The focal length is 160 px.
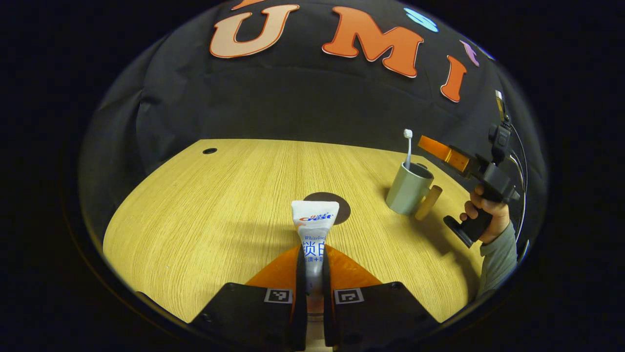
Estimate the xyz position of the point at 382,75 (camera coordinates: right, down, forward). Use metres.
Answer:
(0.264, -0.456, 0.425)

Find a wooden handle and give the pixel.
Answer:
[428, 202]

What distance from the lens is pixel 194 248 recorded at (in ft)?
0.513

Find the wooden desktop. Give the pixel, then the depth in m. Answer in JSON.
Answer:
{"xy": [210, 210], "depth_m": 0.228}

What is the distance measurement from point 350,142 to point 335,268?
0.611 m

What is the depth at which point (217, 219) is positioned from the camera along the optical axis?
215 millimetres

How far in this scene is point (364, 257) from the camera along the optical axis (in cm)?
18.8

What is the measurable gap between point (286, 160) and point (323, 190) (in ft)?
0.546

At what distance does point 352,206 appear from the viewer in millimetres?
284

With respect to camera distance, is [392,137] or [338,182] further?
[392,137]

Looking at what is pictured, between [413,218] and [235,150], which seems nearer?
[413,218]

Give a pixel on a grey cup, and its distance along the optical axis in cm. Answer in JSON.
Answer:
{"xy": [406, 190], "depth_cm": 25.1}

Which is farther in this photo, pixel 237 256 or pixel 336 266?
pixel 237 256

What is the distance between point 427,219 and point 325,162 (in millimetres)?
320

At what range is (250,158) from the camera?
418 mm

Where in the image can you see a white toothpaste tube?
(314, 220)

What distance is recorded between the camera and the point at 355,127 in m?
0.591

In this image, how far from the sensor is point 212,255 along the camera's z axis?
15.7 cm

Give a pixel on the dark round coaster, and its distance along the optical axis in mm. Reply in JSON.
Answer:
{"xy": [343, 209], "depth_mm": 274}

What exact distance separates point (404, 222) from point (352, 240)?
12.3 cm

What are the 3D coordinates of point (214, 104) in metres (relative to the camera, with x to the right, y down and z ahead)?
(-0.397, -0.347, 0.469)

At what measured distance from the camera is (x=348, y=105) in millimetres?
525

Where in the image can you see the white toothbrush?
(408,134)
